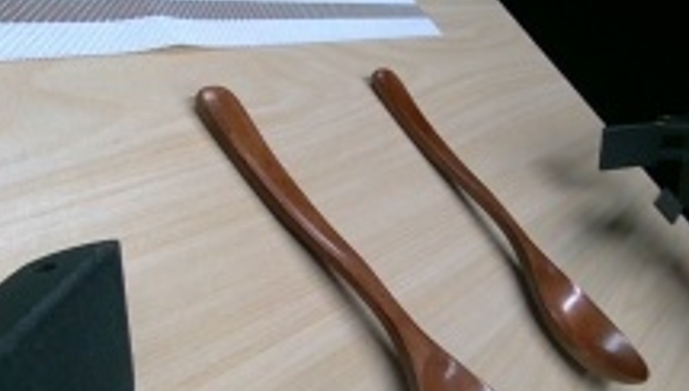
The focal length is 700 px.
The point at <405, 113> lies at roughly 32.6 cm from the camera.
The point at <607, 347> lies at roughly 28.5 cm from the camera.
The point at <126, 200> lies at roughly 20.0 cm from the camera.
